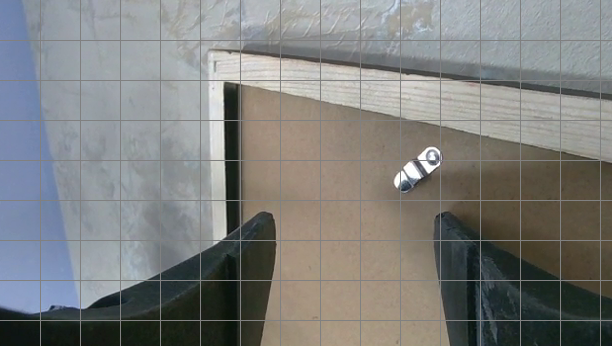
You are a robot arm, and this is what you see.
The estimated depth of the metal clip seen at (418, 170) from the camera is fifteen centimetres.
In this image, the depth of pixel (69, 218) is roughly fifty-seven centimetres.
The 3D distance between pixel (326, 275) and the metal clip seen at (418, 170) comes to eight centimetres.
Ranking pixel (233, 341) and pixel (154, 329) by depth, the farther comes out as pixel (233, 341).
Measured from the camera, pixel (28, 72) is fifty-nine centimetres away.
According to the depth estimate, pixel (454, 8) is fourteen centimetres from the camera.
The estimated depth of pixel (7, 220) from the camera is fifty-nine centimetres.
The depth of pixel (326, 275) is twenty-one centimetres.
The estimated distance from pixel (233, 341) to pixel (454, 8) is twelve centimetres.
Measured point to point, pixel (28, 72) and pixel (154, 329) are sixty-three centimetres apart.
